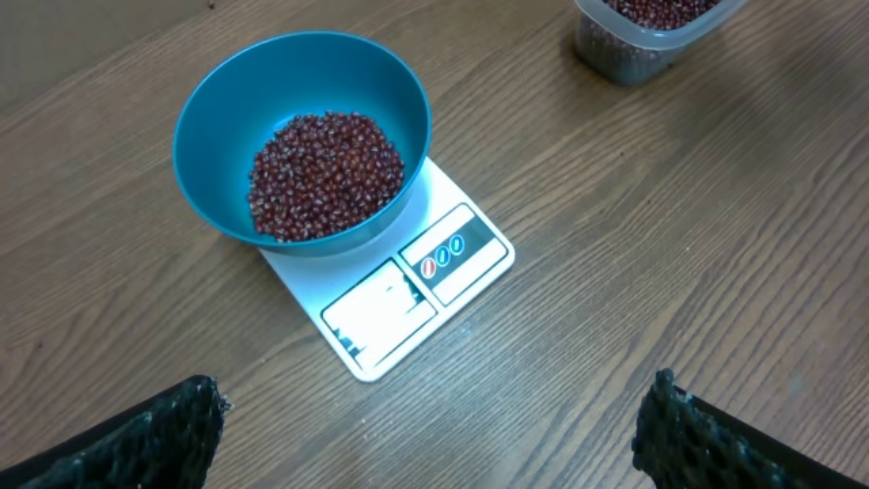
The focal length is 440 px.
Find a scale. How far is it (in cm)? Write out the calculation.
Location: (382, 292)
Opposite edges: (313, 319), (470, 201)
Span in the image = sqrt((470 - 313)**2 + (319 - 201)**2) = 196 px
Real span ~ 15.0 cm
Depth = focal length * real span / span in the image = 440 * 15.0 / 196 = 33.7 cm
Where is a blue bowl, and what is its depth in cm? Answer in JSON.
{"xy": [303, 74], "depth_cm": 33.9}
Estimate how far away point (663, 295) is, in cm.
34.2
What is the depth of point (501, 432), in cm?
30.6
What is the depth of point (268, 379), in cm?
32.2
